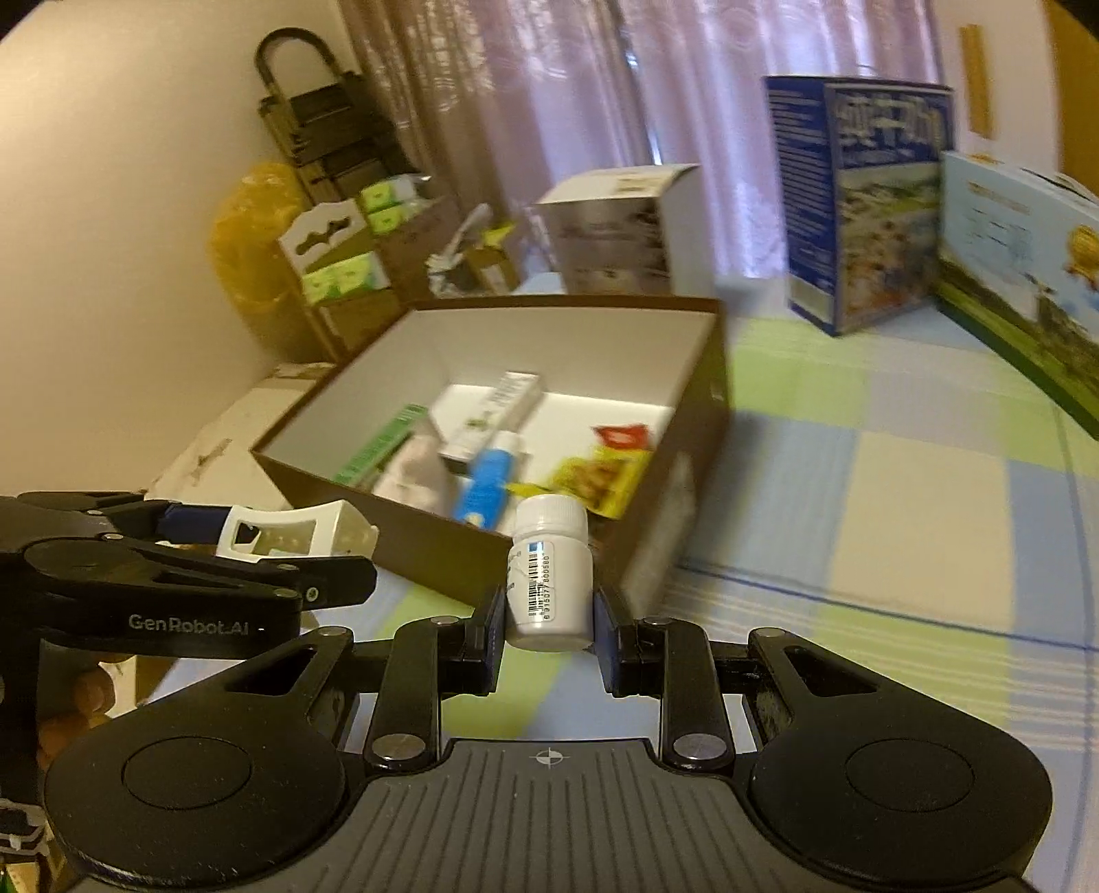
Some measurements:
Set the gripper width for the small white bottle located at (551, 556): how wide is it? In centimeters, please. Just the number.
2.3

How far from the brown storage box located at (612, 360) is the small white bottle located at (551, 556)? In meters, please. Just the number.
0.348

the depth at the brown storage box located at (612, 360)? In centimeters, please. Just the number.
46.0

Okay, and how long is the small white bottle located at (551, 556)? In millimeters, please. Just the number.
46

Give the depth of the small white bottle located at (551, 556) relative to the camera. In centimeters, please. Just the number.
14.0

